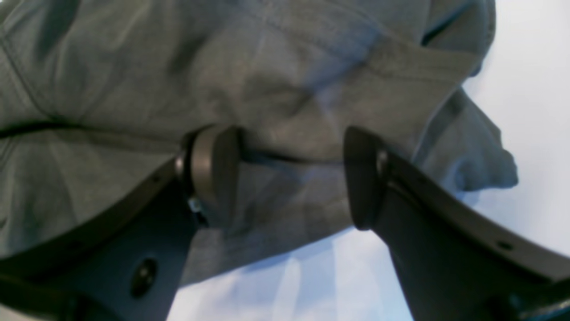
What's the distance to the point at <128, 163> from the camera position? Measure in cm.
11.1cm or so.
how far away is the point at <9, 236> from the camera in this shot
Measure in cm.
Roughly 9.8cm.
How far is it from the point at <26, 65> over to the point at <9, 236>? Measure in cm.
Straight line: 7.1cm.
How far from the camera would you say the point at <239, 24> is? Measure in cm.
The point at <239, 24> sits about 11.6cm away.
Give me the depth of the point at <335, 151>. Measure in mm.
I'd estimate 117mm.
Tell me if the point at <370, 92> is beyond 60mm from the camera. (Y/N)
Y
